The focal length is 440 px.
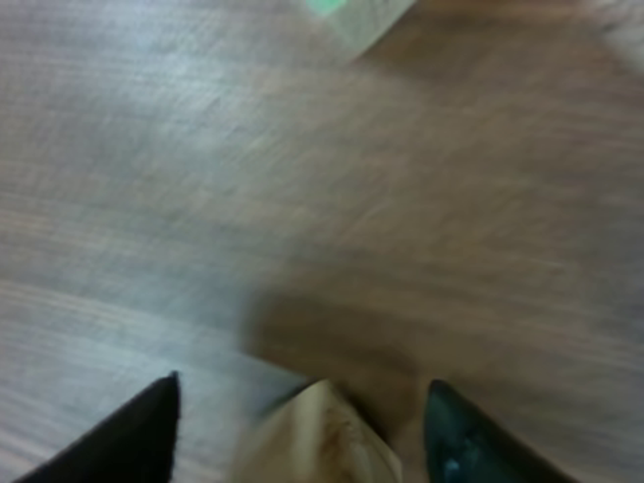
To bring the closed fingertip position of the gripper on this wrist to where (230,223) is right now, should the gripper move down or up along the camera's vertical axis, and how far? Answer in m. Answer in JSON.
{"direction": "up", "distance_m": 0.039}

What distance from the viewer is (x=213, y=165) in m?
0.105

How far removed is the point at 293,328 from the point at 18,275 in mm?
84

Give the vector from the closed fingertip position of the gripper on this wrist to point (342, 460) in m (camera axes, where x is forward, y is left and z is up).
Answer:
(0.000, -0.009, -0.013)

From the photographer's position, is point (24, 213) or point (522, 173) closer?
point (522, 173)

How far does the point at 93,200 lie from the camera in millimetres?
114

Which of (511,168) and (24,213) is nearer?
(511,168)

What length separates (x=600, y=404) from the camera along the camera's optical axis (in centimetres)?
9.7

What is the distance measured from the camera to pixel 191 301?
4.45 inches

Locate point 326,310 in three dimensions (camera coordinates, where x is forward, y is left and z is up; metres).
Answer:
(0.106, -0.001, -0.017)

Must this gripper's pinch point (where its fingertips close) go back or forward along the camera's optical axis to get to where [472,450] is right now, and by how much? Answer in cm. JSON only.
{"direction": "back", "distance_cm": 2.6}

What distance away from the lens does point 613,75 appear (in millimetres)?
86

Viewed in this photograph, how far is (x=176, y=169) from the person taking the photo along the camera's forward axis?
0.351 ft

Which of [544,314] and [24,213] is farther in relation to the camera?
[24,213]

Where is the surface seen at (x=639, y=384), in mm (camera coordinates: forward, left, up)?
(95, -67, -30)

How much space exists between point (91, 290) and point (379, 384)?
0.082 meters

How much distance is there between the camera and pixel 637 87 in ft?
0.280

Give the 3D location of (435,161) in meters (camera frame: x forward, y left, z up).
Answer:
(0.095, -0.024, 0.017)

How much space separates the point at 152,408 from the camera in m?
0.076

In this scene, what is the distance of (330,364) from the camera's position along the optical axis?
0.108 meters

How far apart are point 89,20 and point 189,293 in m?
0.073

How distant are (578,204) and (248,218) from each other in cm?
7.2

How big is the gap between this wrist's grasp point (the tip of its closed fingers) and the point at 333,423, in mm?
9

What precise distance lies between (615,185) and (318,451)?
0.268 ft

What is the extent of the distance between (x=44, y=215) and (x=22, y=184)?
1.1 cm
